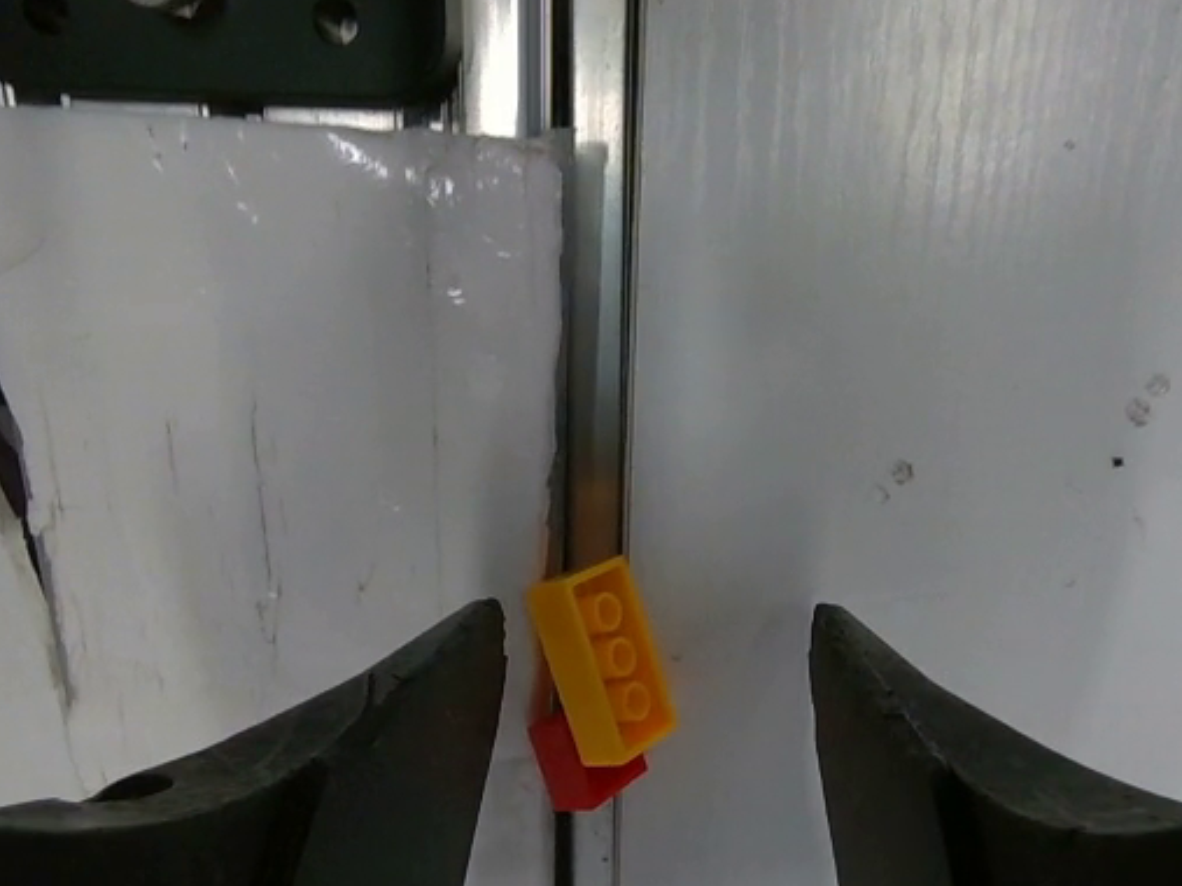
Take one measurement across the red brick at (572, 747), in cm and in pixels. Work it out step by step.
True size ≈ 1.8 cm
Edge pixels: (548, 714), (609, 796)
Size in the image = √((609 − 548)² + (796 − 714)²) = 102 px
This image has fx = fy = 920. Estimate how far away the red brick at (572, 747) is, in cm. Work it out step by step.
Distance = focal length × true size ÷ size in the image = 920 × 1.8 ÷ 102 = 16.2 cm
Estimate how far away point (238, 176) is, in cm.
13.6
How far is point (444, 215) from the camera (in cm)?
13.7
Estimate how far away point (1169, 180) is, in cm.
13.7
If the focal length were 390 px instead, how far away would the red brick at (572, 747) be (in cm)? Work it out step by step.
Distance = focal length × true size ÷ size in the image = 390 × 1.8 ÷ 102 = 6.9 cm
